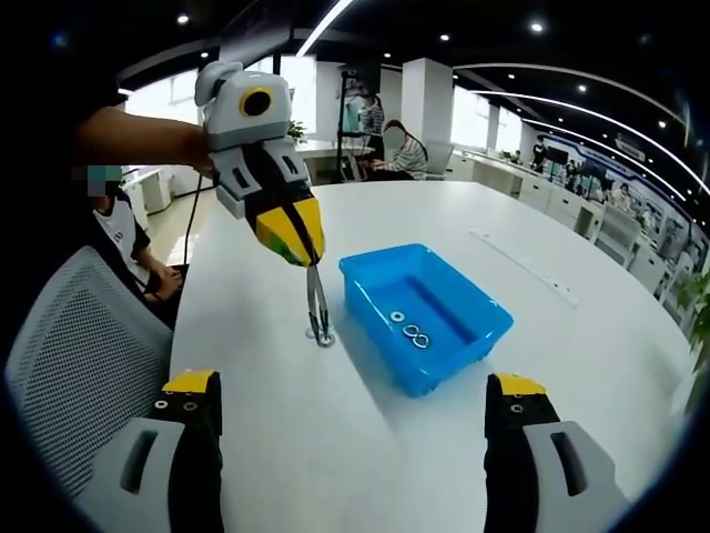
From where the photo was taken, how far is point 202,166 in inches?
7.91

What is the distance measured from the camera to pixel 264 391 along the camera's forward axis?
0.591 ft

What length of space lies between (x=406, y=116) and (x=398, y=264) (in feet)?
14.595

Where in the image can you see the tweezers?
(318, 301)

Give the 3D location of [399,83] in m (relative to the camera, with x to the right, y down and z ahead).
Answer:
(0.837, -3.669, 3.451)

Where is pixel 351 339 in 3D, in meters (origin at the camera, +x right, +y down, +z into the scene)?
(-0.006, 0.071, 0.239)

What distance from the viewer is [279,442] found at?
0.142 m

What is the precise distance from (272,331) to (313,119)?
4.376m

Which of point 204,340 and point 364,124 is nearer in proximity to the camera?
point 204,340

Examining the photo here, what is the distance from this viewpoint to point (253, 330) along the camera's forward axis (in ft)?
0.783

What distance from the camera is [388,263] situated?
301 mm

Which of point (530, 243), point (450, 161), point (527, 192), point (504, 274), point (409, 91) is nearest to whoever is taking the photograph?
point (504, 274)

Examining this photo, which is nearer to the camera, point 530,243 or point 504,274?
point 504,274

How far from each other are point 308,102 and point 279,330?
4.424 meters

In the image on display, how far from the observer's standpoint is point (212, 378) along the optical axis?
9.0cm

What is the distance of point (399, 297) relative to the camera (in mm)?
294

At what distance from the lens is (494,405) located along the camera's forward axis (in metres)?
0.076

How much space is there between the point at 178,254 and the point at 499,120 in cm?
695.9
